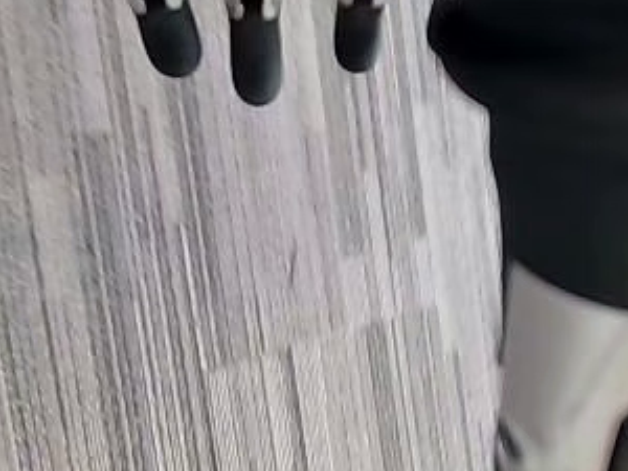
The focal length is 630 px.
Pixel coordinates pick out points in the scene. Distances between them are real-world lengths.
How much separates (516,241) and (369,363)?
2.394ft

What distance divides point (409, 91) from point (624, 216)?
0.769m

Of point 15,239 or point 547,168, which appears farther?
point 15,239

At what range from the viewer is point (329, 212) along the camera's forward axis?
74.8cm

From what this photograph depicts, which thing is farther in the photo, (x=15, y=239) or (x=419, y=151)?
(x=419, y=151)

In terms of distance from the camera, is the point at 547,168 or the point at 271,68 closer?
the point at 547,168

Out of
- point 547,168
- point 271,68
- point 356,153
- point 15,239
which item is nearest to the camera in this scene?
point 547,168

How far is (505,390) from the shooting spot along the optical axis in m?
0.086

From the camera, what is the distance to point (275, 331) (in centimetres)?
71.5

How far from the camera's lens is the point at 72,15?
576 mm

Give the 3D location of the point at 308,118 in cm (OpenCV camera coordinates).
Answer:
(-0.6, -13.7, 72.6)

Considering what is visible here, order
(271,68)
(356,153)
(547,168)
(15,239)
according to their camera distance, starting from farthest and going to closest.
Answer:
(356,153), (15,239), (271,68), (547,168)

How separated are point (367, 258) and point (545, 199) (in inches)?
28.07

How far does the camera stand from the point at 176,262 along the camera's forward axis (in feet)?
2.121

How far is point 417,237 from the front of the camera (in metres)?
0.823

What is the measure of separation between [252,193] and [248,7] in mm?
529

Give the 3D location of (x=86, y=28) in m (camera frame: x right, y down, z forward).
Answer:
(-0.211, -0.194, 0.584)

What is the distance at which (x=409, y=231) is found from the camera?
0.814 m

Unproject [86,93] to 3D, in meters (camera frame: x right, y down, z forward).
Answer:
(-0.211, -0.134, 0.587)

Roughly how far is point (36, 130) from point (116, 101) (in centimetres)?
7.8

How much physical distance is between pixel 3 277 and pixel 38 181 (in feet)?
0.294

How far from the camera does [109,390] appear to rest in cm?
61.7

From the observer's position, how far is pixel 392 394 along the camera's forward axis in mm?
809
